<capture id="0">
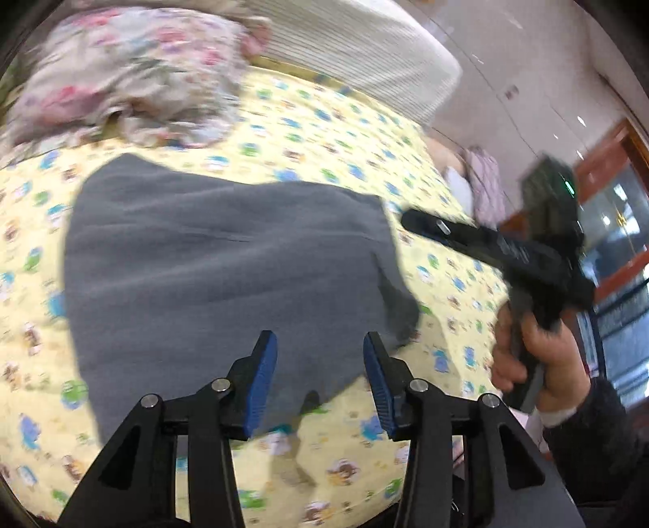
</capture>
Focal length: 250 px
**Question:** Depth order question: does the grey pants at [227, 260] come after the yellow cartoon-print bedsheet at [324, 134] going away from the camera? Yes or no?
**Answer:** No

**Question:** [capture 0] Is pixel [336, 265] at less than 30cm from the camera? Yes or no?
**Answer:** Yes

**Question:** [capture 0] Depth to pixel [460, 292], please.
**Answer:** Roughly 38.3cm

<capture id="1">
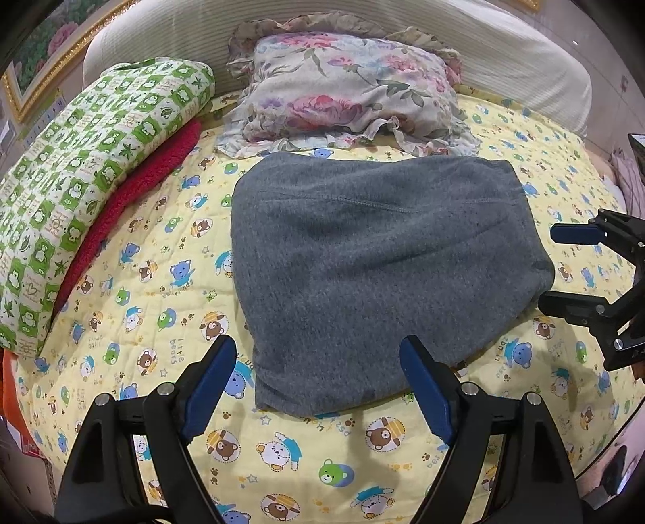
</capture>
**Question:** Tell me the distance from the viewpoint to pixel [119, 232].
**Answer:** Roughly 28.8cm

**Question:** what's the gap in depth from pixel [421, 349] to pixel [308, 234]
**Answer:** Roughly 10.1cm

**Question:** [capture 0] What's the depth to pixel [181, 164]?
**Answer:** Roughly 25.3cm

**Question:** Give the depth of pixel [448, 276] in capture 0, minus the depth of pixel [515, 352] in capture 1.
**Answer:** 21.0cm

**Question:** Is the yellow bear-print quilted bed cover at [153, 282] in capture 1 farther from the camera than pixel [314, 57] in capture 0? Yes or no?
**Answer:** No

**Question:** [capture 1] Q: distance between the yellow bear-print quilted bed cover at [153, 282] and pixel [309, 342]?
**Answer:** Roughly 20.9cm

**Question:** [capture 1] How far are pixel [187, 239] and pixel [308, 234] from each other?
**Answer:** Roughly 17.1cm

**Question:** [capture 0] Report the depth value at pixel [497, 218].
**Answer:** Roughly 125.9cm

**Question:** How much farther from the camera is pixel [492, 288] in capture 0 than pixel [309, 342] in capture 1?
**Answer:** 29.1cm

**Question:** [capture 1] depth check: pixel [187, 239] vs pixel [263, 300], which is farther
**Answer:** Pixel [187, 239]

